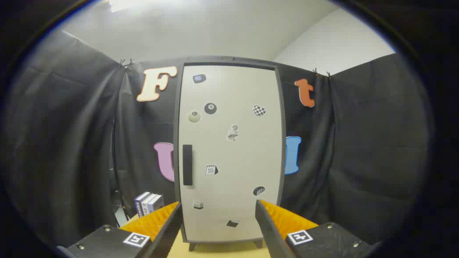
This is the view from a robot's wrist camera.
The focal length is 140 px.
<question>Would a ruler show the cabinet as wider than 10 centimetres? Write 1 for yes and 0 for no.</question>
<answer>1</answer>
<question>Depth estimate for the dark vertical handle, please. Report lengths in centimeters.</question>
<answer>42</answer>
